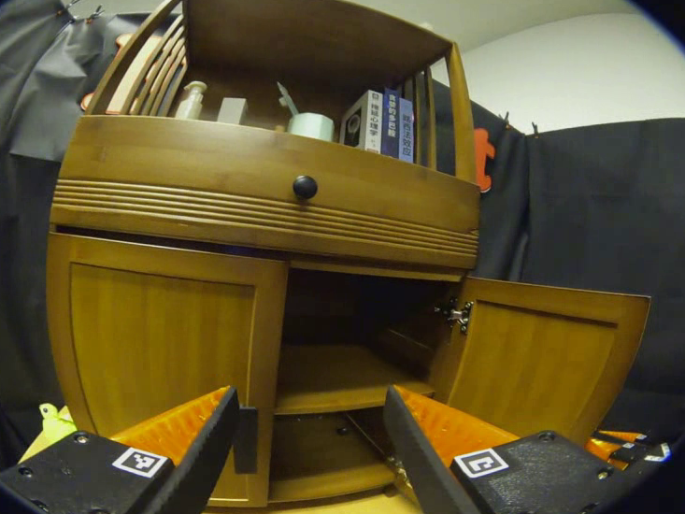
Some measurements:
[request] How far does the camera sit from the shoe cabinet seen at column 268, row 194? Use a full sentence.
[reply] In camera coordinates, the shoe cabinet seen at column 268, row 194 has a depth of 11.7 inches.
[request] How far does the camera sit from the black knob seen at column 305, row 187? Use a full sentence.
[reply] In camera coordinates, the black knob seen at column 305, row 187 has a depth of 11.7 inches.
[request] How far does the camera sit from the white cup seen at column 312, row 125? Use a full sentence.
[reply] In camera coordinates, the white cup seen at column 312, row 125 has a depth of 17.7 inches.
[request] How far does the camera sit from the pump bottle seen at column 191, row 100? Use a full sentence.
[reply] In camera coordinates, the pump bottle seen at column 191, row 100 has a depth of 17.7 inches.
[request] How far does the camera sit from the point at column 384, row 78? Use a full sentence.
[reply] In camera coordinates, the point at column 384, row 78 has a depth of 24.8 inches.
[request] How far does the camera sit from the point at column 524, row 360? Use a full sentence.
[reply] In camera coordinates, the point at column 524, row 360 has a depth of 11.1 inches.
